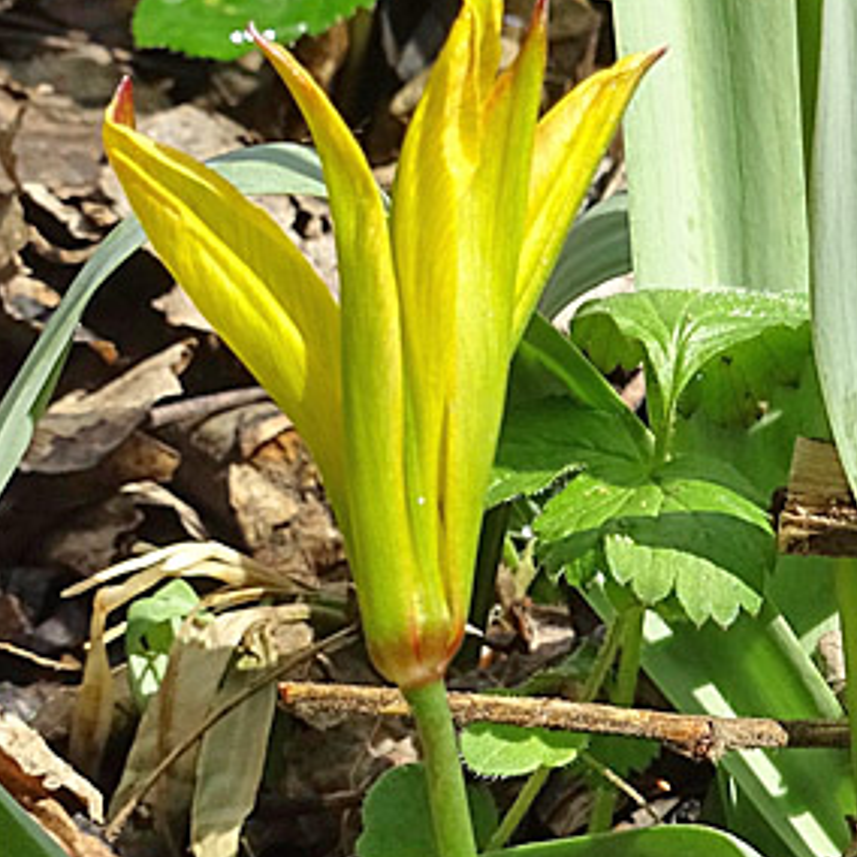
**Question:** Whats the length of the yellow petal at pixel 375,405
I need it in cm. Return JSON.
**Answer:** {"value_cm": 4.3}

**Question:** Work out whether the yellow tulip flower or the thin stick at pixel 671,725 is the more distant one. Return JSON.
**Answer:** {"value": "thin stick"}

